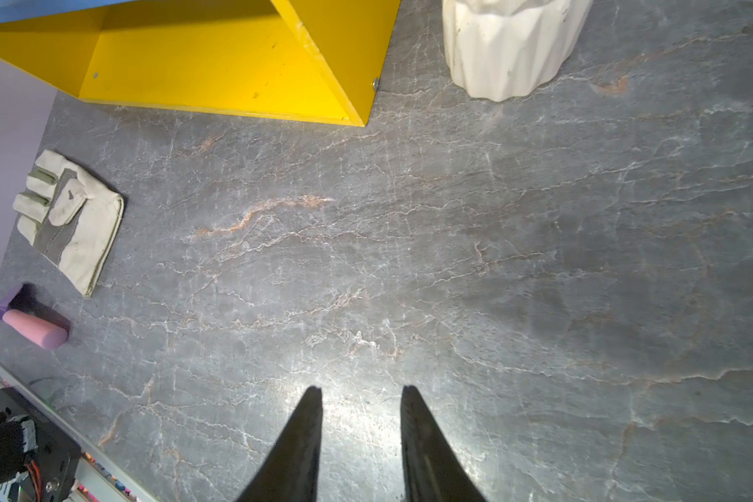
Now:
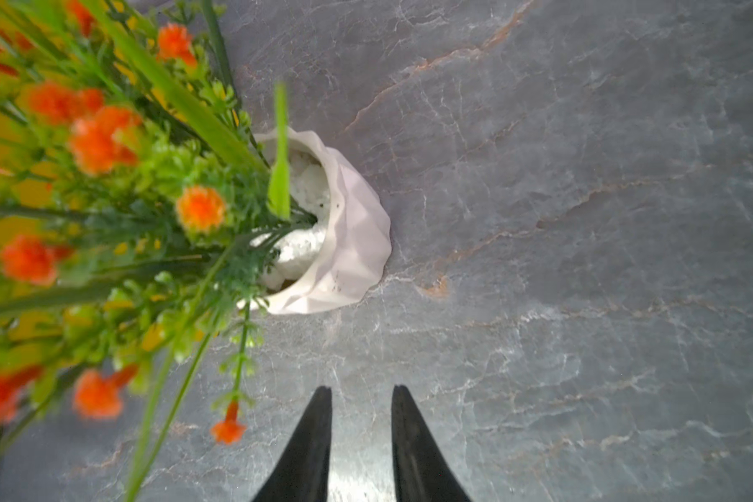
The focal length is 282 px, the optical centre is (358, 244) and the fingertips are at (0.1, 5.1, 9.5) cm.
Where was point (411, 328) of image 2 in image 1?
[578, 119]
